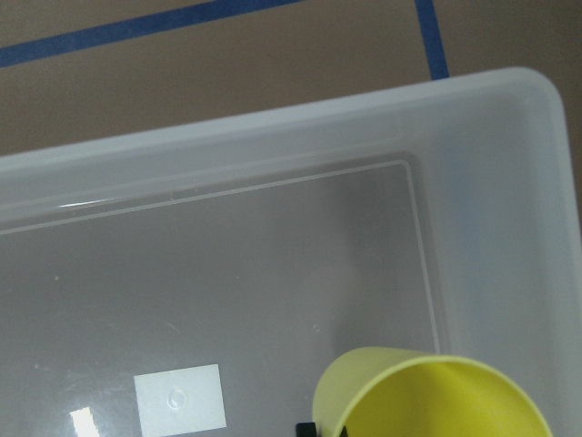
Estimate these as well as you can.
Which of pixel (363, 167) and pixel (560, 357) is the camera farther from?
pixel (363, 167)
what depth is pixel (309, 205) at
22.7 cm
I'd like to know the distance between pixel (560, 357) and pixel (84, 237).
22.1 cm
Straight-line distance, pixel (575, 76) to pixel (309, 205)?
16.5 cm
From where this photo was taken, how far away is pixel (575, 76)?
23.3 cm
